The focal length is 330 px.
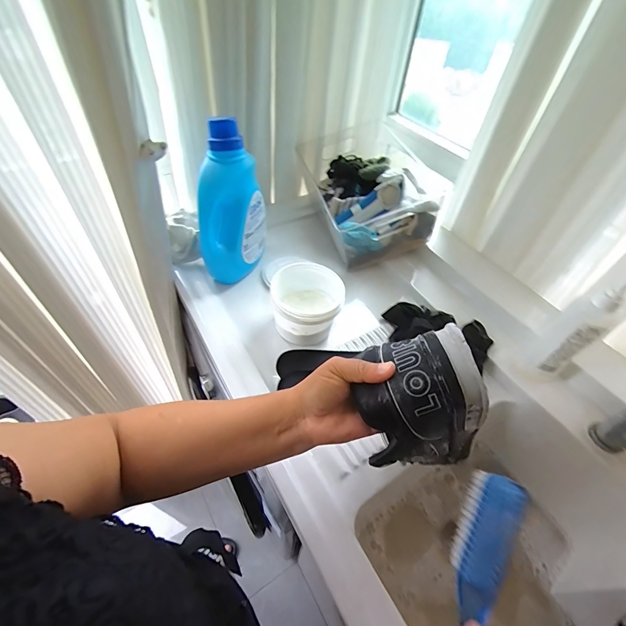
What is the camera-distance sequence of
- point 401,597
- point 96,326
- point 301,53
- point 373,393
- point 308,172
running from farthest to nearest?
point 308,172, point 96,326, point 301,53, point 401,597, point 373,393

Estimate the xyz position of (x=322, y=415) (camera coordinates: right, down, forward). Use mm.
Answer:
(9, 96, 312)

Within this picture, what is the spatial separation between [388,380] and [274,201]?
712mm

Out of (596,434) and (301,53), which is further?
(301,53)

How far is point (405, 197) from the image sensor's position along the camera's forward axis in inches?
26.60

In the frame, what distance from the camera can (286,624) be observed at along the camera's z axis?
1.000m

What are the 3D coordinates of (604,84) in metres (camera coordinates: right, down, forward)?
(0.410, -0.322, 0.469)

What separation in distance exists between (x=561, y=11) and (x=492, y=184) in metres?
0.261

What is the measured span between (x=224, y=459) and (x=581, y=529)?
23.95 inches

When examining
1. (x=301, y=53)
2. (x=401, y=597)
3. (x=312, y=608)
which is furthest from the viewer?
(x=312, y=608)

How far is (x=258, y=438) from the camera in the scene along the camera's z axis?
316 millimetres

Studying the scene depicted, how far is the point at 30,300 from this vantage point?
1.938 feet

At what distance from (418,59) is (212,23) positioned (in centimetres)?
68.0

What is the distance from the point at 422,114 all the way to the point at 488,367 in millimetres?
879

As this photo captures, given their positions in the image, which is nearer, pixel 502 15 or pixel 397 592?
pixel 397 592

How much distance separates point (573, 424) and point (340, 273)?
0.497m

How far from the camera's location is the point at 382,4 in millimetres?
677

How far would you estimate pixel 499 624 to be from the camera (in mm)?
486

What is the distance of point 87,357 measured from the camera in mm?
716

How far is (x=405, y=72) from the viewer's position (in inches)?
36.92

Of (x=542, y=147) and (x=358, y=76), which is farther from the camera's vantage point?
(x=358, y=76)

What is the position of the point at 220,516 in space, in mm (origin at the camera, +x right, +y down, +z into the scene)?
(-314, 691, 1133)

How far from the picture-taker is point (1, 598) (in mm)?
159
